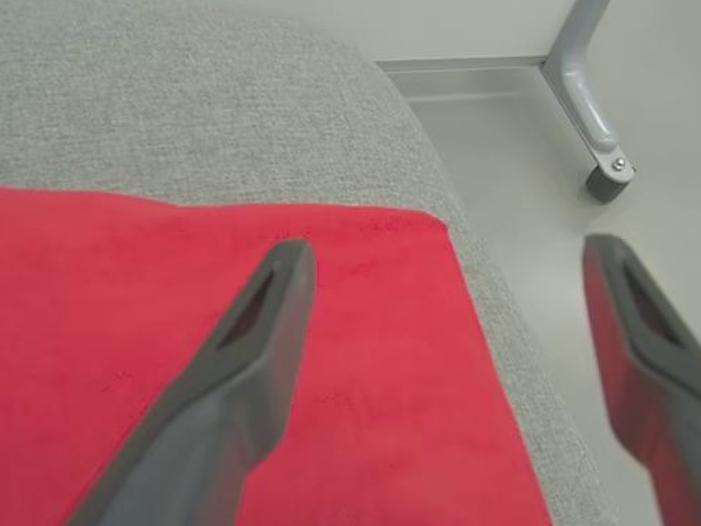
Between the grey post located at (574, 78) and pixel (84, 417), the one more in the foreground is pixel (84, 417).
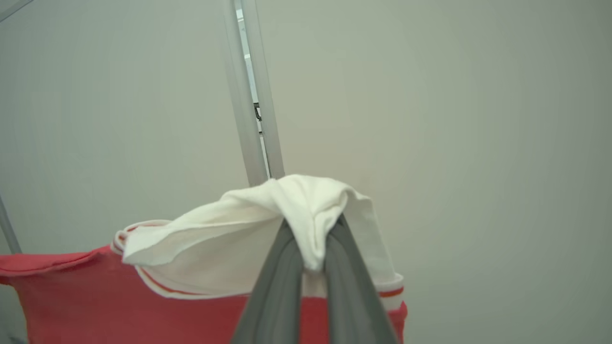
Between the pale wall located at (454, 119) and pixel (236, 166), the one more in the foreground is the pale wall located at (454, 119).
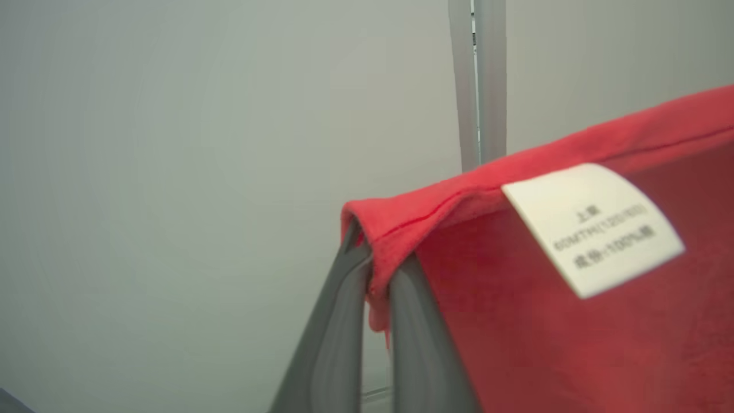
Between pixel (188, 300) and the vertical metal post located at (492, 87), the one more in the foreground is the vertical metal post located at (492, 87).
